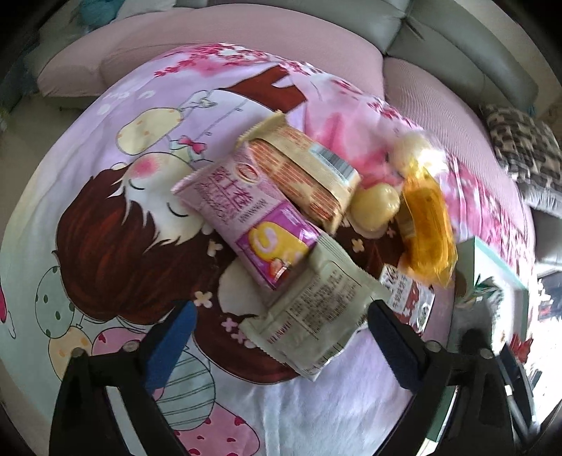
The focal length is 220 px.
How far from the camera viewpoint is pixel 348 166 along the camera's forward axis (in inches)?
6.09

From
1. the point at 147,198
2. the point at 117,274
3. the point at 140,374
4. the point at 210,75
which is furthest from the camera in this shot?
the point at 210,75

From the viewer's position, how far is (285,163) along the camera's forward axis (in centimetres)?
15.0

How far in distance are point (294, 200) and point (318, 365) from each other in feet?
0.380

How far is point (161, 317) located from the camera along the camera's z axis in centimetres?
12.3

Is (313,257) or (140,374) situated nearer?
(140,374)

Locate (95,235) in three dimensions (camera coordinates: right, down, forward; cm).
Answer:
(-14.3, -0.5, 12.2)

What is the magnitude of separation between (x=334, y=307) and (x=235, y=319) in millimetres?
64

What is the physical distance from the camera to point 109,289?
0.380 ft

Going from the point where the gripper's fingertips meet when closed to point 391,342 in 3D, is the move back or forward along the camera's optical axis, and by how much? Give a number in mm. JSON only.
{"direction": "back", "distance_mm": 52}

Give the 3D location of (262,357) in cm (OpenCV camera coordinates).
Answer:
(-1.2, 7.8, 13.1)

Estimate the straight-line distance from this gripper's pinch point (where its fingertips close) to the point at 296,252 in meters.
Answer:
0.030

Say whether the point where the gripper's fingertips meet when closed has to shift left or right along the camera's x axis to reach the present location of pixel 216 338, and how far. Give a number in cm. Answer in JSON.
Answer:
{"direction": "left", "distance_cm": 4.2}

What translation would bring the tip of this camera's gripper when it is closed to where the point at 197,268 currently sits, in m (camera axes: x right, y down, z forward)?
(-0.057, -0.016, 0.009)

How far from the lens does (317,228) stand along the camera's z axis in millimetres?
140

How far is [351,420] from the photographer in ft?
0.405

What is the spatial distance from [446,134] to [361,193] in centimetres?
34.9

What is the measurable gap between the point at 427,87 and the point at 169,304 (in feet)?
2.388

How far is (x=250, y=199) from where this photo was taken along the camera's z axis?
126 millimetres

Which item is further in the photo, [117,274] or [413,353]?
[117,274]

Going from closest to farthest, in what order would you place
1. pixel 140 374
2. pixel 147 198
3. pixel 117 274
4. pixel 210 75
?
pixel 140 374, pixel 117 274, pixel 147 198, pixel 210 75

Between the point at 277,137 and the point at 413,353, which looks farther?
the point at 277,137

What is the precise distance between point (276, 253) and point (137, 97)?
24.1 centimetres

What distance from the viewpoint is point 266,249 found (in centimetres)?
12.7

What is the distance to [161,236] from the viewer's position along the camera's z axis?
139 millimetres

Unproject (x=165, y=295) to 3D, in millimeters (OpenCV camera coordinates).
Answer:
(-78, 37, 128)

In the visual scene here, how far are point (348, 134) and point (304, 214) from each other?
118 millimetres
